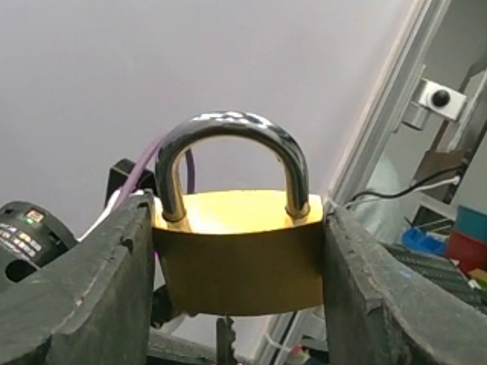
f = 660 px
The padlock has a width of 35 mm.
